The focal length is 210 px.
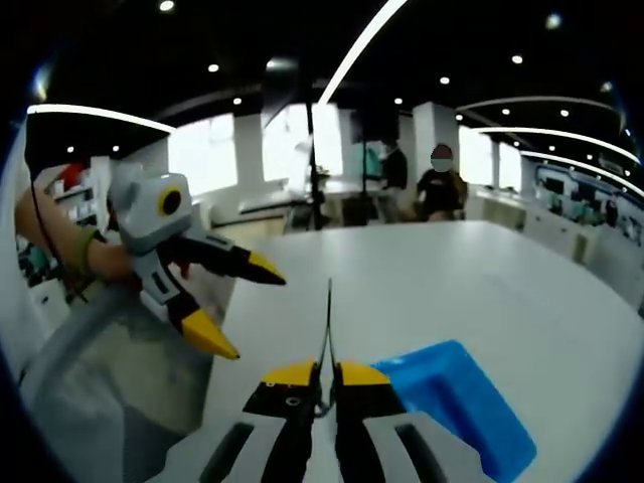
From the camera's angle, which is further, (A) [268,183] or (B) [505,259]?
(A) [268,183]

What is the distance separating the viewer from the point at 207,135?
10.647ft

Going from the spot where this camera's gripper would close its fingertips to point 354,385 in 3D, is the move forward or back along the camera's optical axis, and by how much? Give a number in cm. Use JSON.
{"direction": "back", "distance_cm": 4.6}

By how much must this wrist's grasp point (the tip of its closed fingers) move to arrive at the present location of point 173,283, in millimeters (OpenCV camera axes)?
(-127, -41, 16)

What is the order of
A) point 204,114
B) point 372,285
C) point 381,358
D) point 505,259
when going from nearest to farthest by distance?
point 381,358, point 372,285, point 505,259, point 204,114

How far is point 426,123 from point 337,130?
67.59 inches

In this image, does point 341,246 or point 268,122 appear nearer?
point 341,246

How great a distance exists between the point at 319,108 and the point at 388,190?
2.654 metres

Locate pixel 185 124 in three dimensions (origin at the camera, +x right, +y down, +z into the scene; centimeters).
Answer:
(-282.1, -270.6, 300.8)

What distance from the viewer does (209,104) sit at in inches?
112.05

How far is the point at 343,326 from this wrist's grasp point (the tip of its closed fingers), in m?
0.193

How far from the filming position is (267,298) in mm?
391

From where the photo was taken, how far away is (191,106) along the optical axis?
2.684 m

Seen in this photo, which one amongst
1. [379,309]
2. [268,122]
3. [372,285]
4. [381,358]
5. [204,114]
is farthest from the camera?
[204,114]

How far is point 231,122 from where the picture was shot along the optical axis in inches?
128.34

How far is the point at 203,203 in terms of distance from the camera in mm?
3537

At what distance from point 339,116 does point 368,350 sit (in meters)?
4.391

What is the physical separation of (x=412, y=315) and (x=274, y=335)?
220mm

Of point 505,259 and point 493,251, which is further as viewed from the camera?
point 493,251

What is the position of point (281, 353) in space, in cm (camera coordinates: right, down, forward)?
(-5.9, 12.9, 26.4)

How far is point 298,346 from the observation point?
0.277 m

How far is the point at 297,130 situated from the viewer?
3.588 meters

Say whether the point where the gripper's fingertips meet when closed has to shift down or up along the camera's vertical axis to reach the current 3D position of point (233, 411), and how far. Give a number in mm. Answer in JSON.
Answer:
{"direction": "down", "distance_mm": 108}

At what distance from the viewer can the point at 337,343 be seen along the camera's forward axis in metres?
0.279

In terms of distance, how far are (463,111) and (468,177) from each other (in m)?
1.583

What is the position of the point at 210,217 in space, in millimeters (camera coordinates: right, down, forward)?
(-2340, -818, 3891)

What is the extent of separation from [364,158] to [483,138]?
4.498 meters
